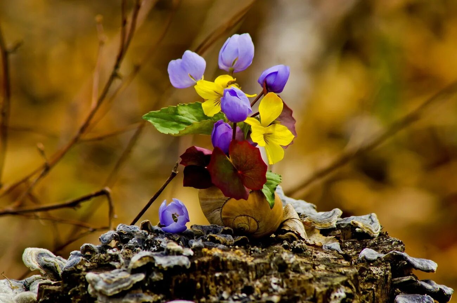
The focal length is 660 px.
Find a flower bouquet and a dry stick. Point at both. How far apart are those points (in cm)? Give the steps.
Flower bouquet: pixel (231, 140), depth ≈ 26.2 cm
Dry stick: pixel (156, 194), depth ≈ 27.9 cm
Gap in the image plane ≈ 3.8 cm
Depth gap = 27.9 - 26.2 = 1.7 cm
Straight-line distance = √(gap in the image plane² + depth gap²) = √(3.8² + 1.7²) = 4.2 cm
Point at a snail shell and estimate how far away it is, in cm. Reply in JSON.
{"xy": [241, 211], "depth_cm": 26.3}
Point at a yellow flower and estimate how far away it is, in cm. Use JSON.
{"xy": [270, 131], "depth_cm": 26.1}
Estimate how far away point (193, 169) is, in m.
0.265
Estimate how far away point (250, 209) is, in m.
0.262
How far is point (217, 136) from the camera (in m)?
0.261
